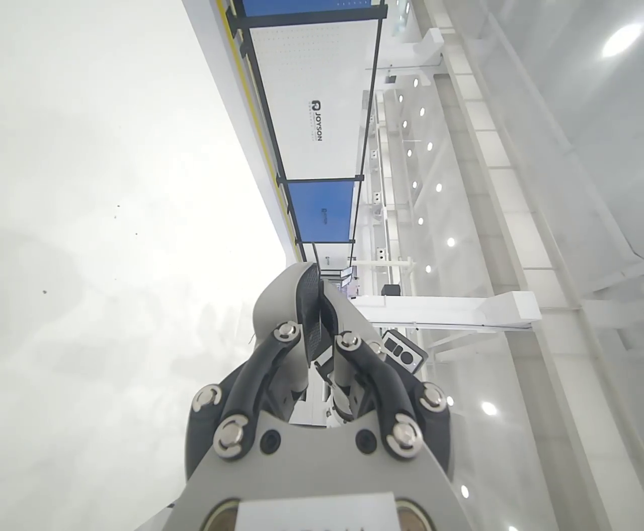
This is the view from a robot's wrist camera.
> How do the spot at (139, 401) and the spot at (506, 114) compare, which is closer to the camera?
the spot at (139, 401)
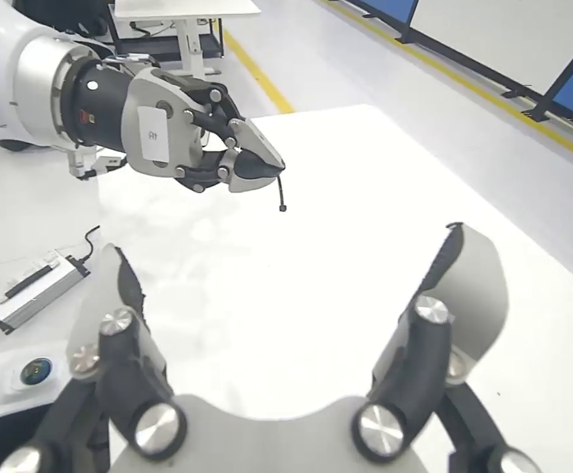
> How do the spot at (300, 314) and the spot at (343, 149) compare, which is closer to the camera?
the spot at (300, 314)
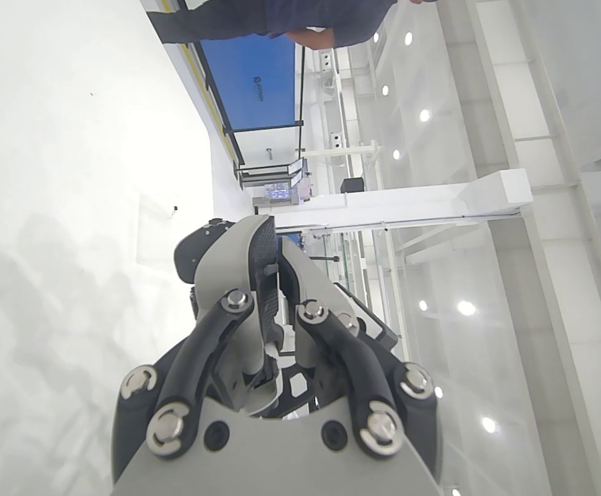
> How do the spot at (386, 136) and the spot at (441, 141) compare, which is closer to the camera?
the spot at (441, 141)
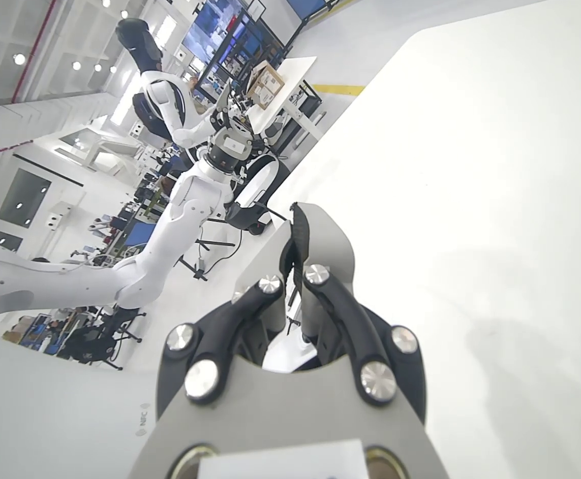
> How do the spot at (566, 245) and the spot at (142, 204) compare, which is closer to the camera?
the spot at (566, 245)
